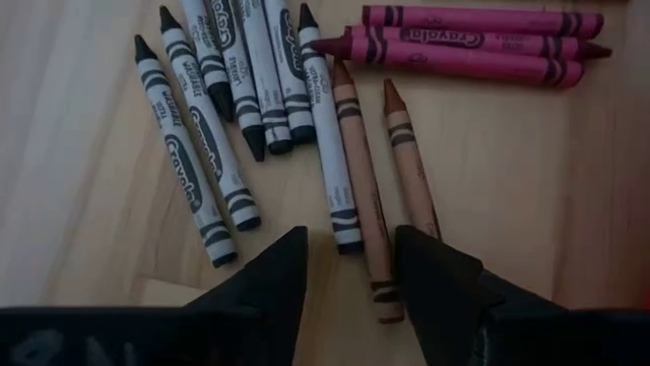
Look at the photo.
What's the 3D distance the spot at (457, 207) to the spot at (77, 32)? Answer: Close to 159 millimetres.
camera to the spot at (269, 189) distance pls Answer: It's about 114 millimetres away.
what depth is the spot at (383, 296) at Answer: Depth: 102 millimetres.
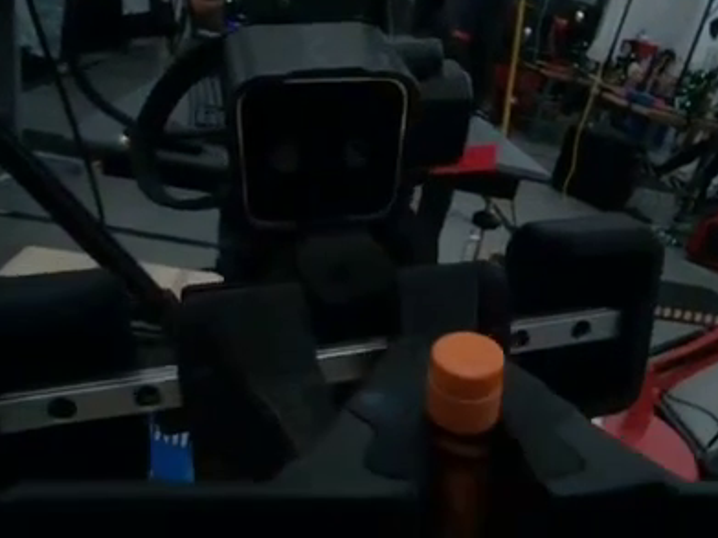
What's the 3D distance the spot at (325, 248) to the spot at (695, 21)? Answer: Close to 5470 millimetres.
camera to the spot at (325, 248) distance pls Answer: It's about 160 millimetres away.
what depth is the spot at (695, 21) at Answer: Depth: 4534 millimetres.
